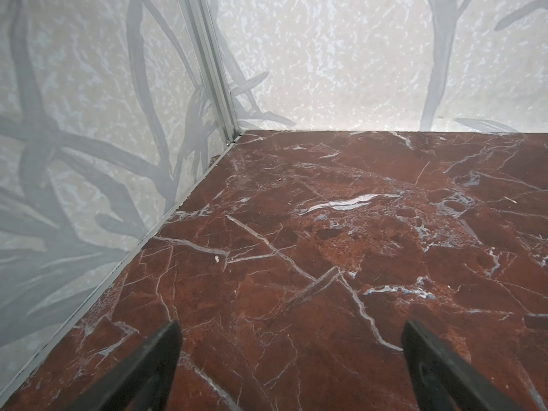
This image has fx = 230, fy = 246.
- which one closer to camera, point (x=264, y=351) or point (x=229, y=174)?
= point (x=264, y=351)
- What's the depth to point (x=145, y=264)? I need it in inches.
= 10.2
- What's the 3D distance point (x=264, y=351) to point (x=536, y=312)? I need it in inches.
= 8.0
